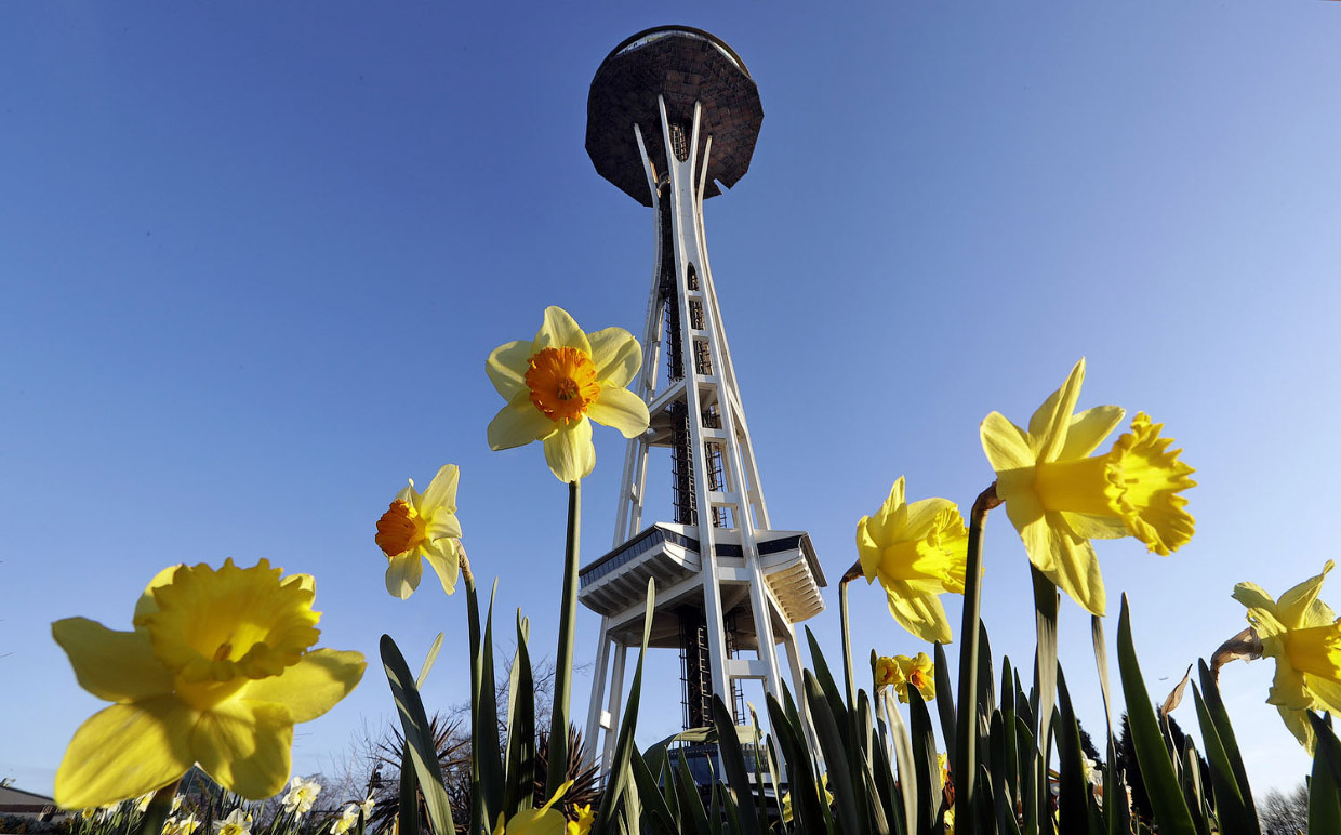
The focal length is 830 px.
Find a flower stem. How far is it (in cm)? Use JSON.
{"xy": [563, 648], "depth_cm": 49.5}
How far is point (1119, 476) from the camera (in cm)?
45.3
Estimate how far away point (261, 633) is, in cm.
41.9
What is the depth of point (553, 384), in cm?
52.2
